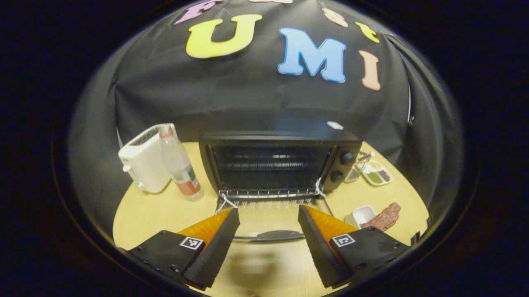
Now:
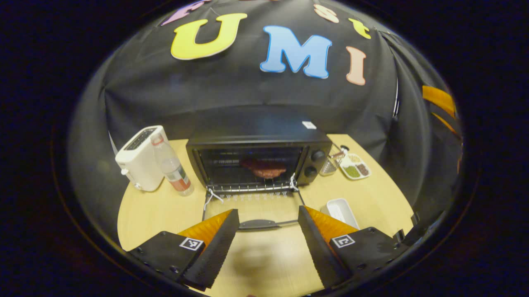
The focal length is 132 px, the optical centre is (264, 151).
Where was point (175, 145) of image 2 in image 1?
[187, 147]
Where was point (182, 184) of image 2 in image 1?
[191, 187]
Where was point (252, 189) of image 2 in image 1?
[273, 196]
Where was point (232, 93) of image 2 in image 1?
[249, 94]
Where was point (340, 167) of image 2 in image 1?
[362, 173]
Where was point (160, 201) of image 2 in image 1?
[164, 205]
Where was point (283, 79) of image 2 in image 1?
[301, 82]
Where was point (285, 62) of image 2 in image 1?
[303, 65]
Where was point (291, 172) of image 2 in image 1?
[317, 177]
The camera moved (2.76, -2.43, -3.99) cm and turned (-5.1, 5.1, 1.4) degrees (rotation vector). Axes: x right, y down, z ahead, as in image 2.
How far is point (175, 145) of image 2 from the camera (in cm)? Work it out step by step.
Same point in image 1: (187, 147)
Lens distortion: too large to triangulate
Depth: about 55.1 cm
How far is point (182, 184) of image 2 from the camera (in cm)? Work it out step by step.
Same point in image 1: (191, 187)
Lens distortion: too large to triangulate
Depth: about 30.2 cm
